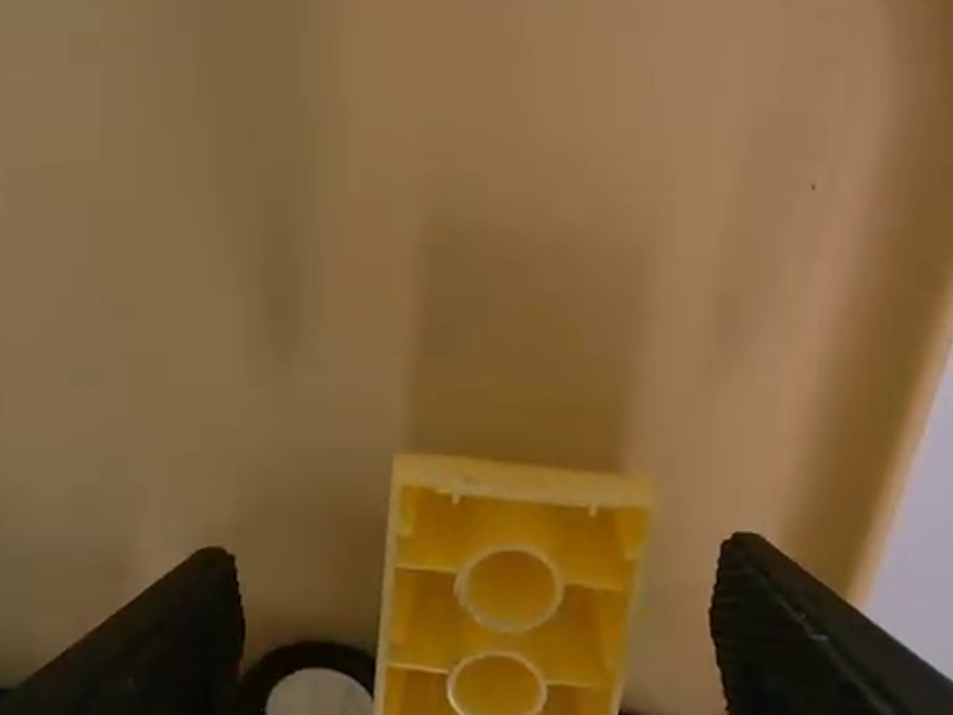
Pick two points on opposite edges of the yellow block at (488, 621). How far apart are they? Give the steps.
Actual span ~ 3.1 cm
Edge pixels: (382, 613), (626, 632)
Apparent span = sqrt((626 - 382)**2 + (632 - 613)**2) = 245 px
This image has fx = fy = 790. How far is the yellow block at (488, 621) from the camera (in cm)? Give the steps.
Depth = focal length * actual span / apparent span = 790 * 3.1 / 245 = 10.0 cm
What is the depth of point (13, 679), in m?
0.136
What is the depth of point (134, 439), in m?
0.121
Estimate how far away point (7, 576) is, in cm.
13.0
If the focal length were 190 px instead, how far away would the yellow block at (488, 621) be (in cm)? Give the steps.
Depth = focal length * actual span / apparent span = 190 * 3.1 / 245 = 2.4 cm
